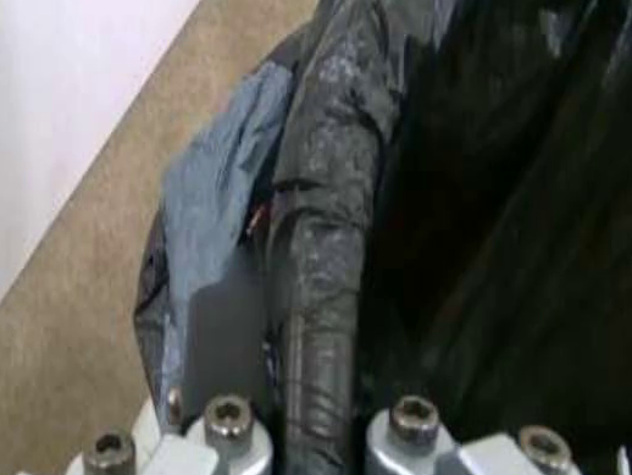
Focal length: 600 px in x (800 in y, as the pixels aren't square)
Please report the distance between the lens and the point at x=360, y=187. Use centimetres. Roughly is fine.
12
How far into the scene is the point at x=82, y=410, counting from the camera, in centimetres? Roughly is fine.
48
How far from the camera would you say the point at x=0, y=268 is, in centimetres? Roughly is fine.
47
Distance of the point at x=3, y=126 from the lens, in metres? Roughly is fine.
0.39
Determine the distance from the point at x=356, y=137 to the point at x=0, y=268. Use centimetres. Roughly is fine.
44
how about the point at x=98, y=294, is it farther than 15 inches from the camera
Yes
